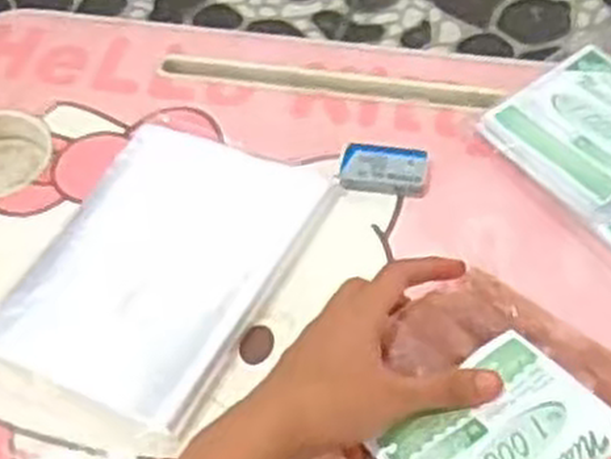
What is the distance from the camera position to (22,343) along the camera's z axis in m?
0.539

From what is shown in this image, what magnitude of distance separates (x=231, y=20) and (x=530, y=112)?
1.683 feet

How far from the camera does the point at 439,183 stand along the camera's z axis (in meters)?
0.584

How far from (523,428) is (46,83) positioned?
1.302 feet

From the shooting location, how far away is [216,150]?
60.8 centimetres

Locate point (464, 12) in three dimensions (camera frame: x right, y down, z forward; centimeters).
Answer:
(16.2, -22.1, 101.1)

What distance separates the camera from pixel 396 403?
16.50 inches

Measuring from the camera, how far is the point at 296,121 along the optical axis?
621 millimetres

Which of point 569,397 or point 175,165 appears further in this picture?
point 175,165

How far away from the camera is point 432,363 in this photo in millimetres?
464

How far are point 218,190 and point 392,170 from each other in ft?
0.342

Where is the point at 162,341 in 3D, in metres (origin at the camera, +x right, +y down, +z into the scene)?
(-0.078, 0.060, 0.530)

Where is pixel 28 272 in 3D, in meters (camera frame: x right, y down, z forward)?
(-0.162, 0.025, 0.570)

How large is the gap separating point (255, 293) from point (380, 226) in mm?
85

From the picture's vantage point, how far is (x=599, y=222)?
55.0 centimetres

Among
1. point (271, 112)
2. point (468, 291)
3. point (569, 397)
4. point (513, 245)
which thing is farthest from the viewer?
point (271, 112)

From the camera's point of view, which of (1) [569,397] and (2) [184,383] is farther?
(2) [184,383]

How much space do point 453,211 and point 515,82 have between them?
0.362 ft

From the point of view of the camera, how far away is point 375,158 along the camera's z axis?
1.935 ft

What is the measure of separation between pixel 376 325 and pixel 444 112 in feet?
0.670

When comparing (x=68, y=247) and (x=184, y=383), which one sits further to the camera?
(x=68, y=247)

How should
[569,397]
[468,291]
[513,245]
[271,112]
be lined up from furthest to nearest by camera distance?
[271,112], [513,245], [468,291], [569,397]

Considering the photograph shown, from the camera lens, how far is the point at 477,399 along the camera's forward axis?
1.444 ft
